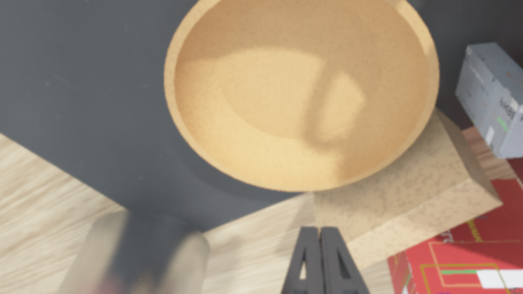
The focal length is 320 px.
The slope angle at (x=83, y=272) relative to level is 90°.
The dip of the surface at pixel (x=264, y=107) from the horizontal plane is 0°.
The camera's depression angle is 46°.
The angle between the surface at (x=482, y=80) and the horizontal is 90°.
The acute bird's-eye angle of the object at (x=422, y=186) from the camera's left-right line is 54°.
